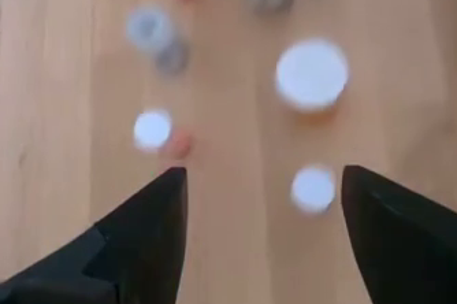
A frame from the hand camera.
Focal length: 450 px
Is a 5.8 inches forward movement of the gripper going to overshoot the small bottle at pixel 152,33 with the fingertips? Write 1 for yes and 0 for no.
0

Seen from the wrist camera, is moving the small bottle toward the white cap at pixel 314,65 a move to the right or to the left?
right

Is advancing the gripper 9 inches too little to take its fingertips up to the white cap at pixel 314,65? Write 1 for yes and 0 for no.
0

